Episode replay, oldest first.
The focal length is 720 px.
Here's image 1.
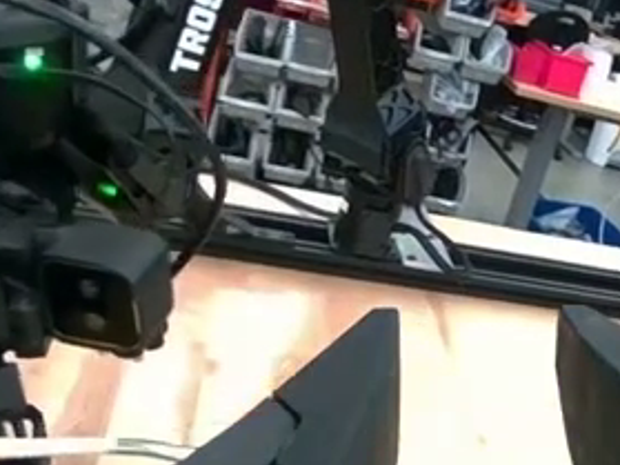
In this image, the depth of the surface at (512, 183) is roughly 3309 millimetres.
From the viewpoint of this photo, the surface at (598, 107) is 2161 millimetres away.
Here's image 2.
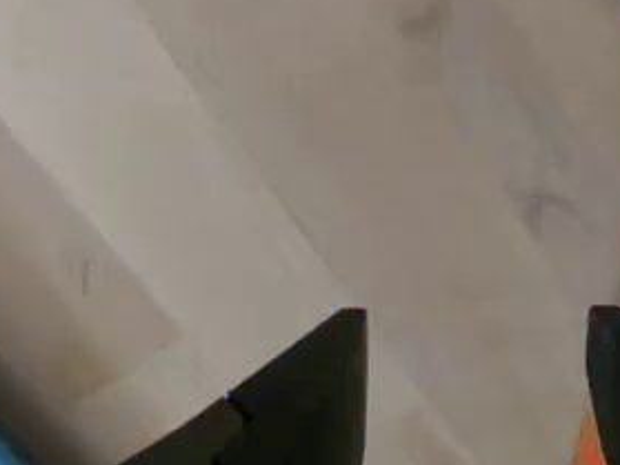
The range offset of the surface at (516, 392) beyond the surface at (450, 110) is 29 millimetres.
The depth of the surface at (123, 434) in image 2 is 224 millimetres.
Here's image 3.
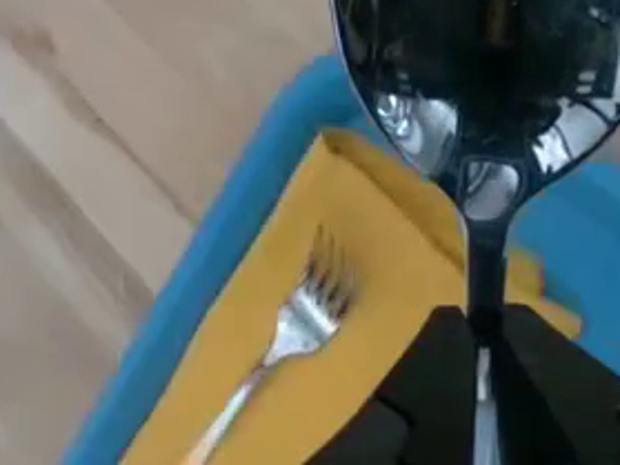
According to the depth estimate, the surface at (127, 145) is 358 millimetres from the camera.
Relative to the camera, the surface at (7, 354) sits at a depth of 421 millimetres.
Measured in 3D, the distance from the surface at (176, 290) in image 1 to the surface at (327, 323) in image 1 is 118 millimetres.
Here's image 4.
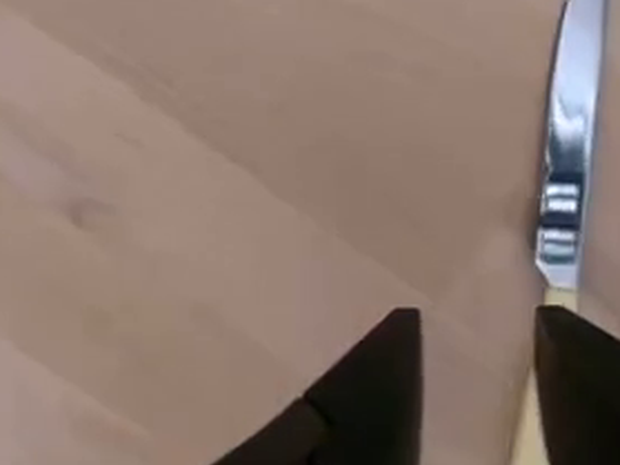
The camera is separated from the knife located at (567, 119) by 229 millimetres.
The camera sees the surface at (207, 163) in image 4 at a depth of 244 millimetres.
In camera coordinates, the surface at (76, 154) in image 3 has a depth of 378 millimetres.
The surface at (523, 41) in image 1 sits 2273 millimetres from the camera.
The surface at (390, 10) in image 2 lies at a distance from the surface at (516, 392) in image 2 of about 104 millimetres.
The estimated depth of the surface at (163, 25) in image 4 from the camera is 236 millimetres.
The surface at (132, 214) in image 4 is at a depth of 250 millimetres.
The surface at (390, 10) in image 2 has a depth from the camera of 151 millimetres.
